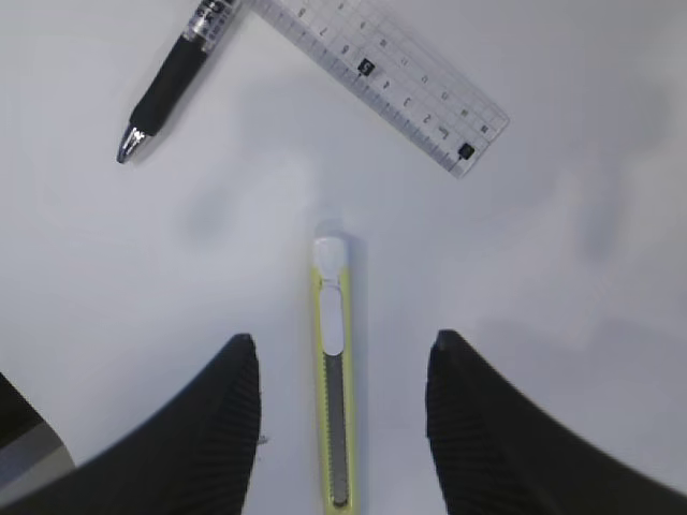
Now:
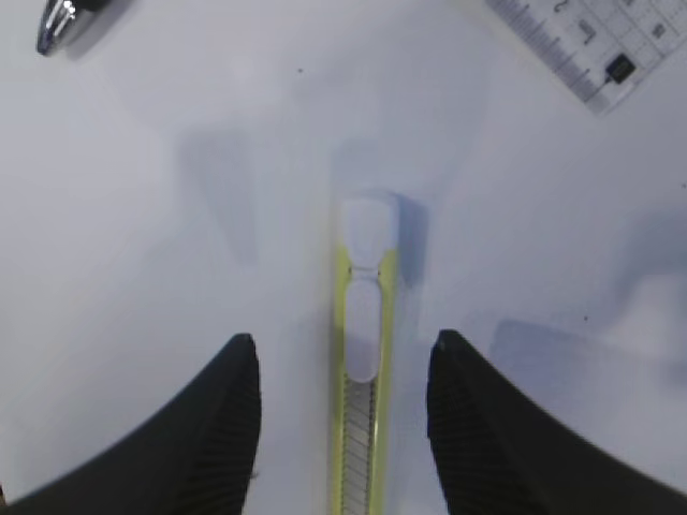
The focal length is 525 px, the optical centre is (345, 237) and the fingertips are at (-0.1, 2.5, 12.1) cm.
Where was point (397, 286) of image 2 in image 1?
[351, 292]
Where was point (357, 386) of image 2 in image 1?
[332, 359]
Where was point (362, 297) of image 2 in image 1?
[329, 299]
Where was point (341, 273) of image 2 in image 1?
[315, 284]
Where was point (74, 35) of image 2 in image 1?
[139, 150]
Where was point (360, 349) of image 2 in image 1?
[331, 333]
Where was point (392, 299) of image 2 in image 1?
[349, 300]
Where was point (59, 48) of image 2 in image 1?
[130, 159]
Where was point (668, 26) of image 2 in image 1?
[489, 126]
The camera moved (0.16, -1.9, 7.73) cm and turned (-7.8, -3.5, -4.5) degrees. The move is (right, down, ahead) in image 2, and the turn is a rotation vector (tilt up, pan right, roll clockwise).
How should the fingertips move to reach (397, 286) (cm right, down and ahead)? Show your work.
Match in image 1: (351, 292)
Lens distortion: small
With the camera's turn undone = (351, 292) rotated by (7.8, 3.5, 4.5) degrees = (382, 222)
Shift in y = 222 - 286 = -64 px
Pixels from centre = 222 - 237 = -15 px
Depth = (focal length * move down - pixels from centre * move ahead) / shift = (525 * (-1.9) - (-15) * 7.73) / (-64) = (-997.5 - (-115.95)) / (-64) = -881.55 / (-64) = 13.8 cm
Right of the camera = (x - centre x) * depth / focal length = (397 - 345) * 13.8 / 525 = 1.4 cm
Down from the camera = (y - centre y) * depth / focal length = (286 - 237) * 13.8 / 525 = 1.3 cm
Offset = (right, down, depth) - fingertips = (1.4, 1.3, 13.8) - (-0.1, 2.5, 12.1) = (1.5, -1.2, 1.7) cm
Between the fingers? no
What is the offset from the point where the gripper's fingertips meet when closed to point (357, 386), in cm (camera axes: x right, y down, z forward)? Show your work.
Match in image 1: (332, 359)
Lens distortion: small
With the camera's turn undone = (332, 359) rotated by (7.8, 3.5, 4.5) degrees = (357, 285)
Shift in y = 285 - 386 = -101 px
Pixels from centre = 285 - 237 = 48 px
Depth = (focal length * move down - pixels from centre * move ahead) / shift = (525 * (-1.9) - 48 * 7.73) / (-101) = (-997.5 - 371.04) / (-101) = -1368.54 / (-101) = 13.5 cm
Right of the camera = (x - centre x) * depth / focal length = (357 - 345) * 13.5 / 525 = 0.3 cm
Down from the camera = (y - centre y) * depth / focal length = (386 - 237) * 13.5 / 525 = 3.8 cm
Offset = (right, down, depth) - fingertips = (0.3, 3.8, 13.5) - (-0.1, 2.5, 12.1) = (0.4, 1.3, 1.4) cm
Between the fingers? no
